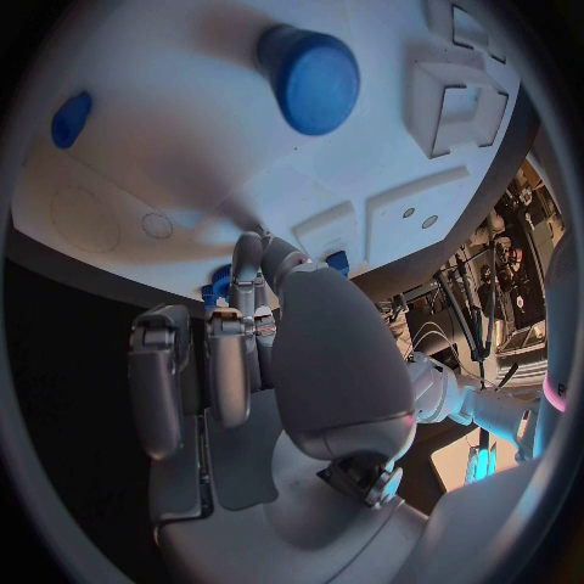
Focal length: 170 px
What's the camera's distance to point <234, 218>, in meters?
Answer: 0.109 meters, roughly.
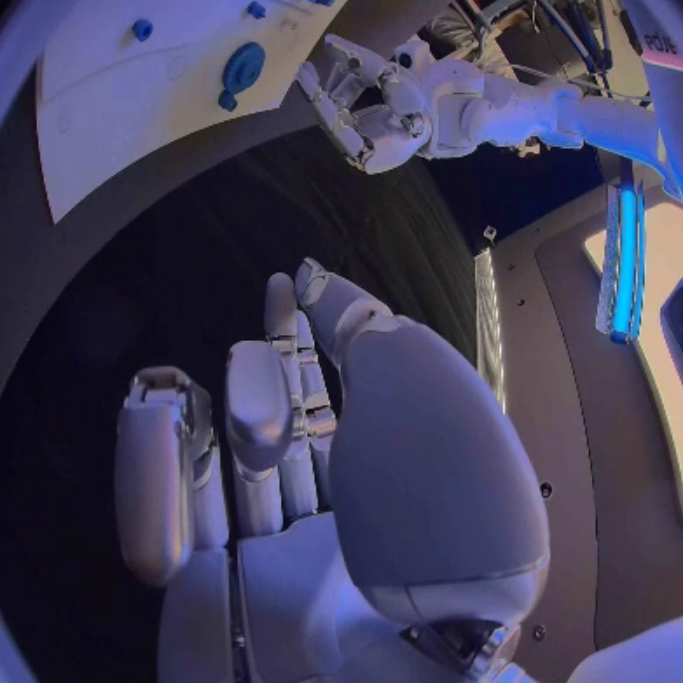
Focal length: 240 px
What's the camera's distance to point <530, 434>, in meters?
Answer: 1.050 meters, roughly.
